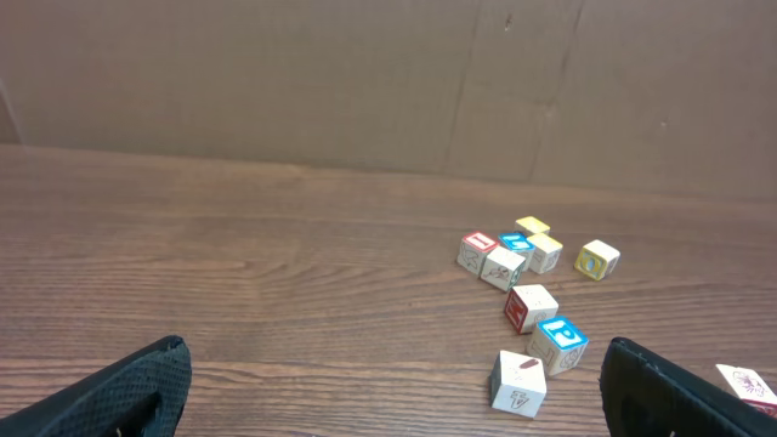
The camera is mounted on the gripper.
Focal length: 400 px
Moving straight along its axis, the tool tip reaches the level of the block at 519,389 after 12 centimeters.
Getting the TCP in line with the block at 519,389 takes 9 centimeters right and 15 centimeters down.
